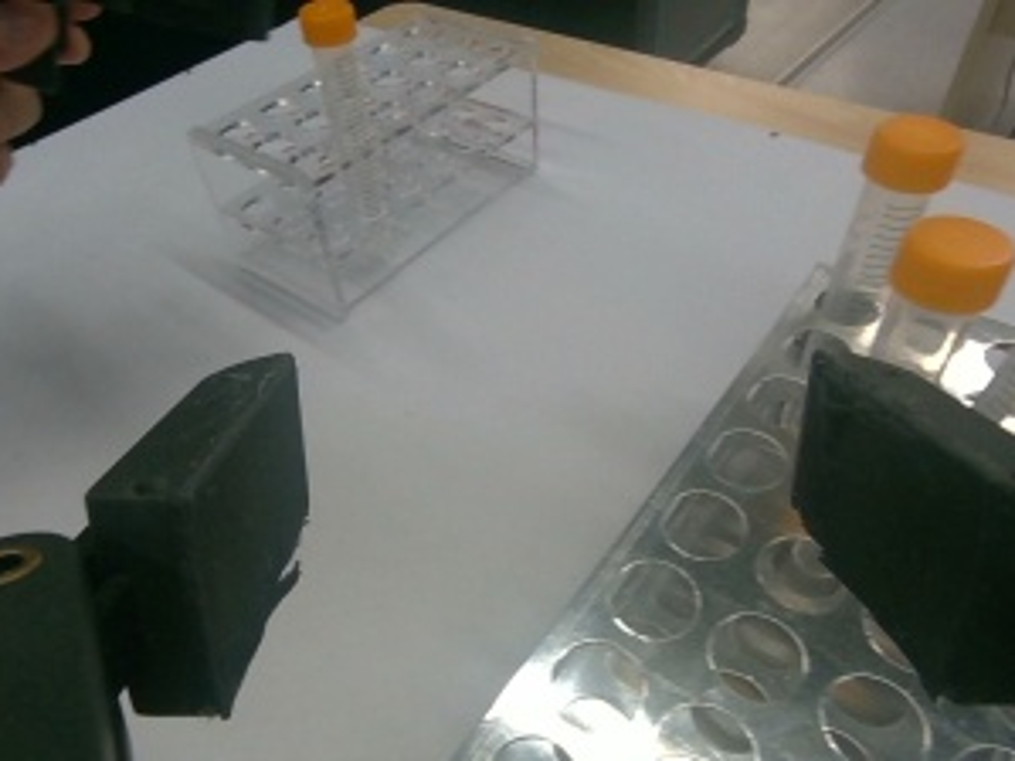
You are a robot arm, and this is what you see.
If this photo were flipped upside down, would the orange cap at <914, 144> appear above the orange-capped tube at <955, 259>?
no
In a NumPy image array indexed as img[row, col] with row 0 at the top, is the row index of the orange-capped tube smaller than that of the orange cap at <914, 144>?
no
